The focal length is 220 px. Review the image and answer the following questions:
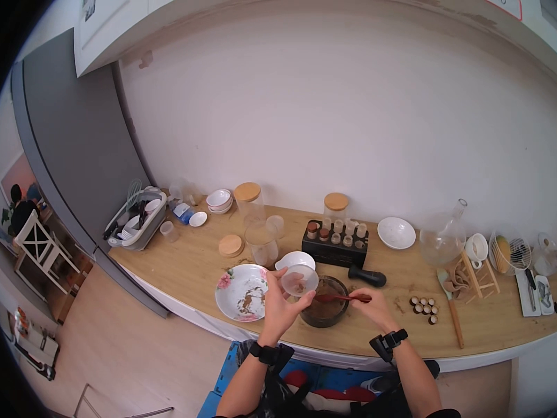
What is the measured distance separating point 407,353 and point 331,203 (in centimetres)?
53.2

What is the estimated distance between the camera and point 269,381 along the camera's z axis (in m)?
0.495

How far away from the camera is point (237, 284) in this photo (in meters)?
0.668

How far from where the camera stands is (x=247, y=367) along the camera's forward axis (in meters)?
0.318

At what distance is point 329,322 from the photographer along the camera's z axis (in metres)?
0.493

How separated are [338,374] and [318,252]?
0.752m

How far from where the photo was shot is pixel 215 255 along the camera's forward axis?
0.780 meters

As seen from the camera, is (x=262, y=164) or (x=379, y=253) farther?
(x=262, y=164)

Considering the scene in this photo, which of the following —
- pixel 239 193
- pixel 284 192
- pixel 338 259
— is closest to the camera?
pixel 338 259

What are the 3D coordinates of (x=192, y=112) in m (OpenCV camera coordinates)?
(-0.365, -0.393, 0.771)

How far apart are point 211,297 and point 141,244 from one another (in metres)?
0.447

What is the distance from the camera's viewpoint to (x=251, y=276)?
0.680 meters

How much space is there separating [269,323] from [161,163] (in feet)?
2.995

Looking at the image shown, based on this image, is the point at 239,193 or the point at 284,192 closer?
the point at 239,193

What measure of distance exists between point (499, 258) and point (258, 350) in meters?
0.885

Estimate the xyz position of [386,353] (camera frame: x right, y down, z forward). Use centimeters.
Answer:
(22.7, 32.5, 35.0)

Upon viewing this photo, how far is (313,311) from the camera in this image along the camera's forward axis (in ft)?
1.646

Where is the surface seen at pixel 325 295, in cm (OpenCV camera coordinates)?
(12.2, 23.5, 53.7)

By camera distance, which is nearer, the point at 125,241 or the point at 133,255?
the point at 125,241

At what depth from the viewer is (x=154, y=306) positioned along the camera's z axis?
1198 mm

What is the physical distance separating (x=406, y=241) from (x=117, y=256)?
1.286 meters

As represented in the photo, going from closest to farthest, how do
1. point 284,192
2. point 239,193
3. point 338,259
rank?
1. point 338,259
2. point 239,193
3. point 284,192

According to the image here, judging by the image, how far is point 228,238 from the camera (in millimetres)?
794
